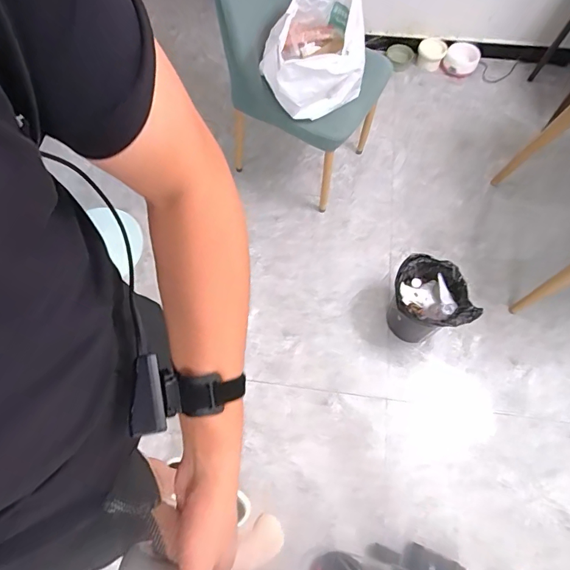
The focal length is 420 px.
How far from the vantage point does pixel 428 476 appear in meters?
1.38

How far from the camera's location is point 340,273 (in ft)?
5.33

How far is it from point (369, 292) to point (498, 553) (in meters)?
0.91

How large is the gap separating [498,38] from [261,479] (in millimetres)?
1982

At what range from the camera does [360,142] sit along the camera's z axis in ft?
5.89

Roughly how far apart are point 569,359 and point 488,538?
0.68m

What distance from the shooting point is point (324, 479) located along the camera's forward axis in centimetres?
137.1

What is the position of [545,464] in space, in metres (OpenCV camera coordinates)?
(0.866, 0.595, 1.420)

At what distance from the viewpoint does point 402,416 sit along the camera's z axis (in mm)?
1438

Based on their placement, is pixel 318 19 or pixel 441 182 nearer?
pixel 318 19

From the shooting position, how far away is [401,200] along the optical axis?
1.73 m

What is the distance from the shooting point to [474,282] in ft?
5.53

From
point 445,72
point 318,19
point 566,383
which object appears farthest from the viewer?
point 445,72

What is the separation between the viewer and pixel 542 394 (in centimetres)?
148.3

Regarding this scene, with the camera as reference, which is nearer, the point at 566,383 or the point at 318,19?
the point at 318,19

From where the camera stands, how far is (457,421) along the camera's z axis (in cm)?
146.3

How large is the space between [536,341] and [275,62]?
4.285 feet

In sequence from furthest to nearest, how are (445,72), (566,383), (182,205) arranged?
(445,72) > (566,383) > (182,205)

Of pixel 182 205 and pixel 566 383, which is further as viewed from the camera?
pixel 566 383

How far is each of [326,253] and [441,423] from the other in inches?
28.79

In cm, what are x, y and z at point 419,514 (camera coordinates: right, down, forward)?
(42.1, 71.8, 133.0)

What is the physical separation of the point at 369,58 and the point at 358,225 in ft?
1.98

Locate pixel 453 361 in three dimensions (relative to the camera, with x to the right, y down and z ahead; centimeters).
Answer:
(60.9, 27.5, 153.5)
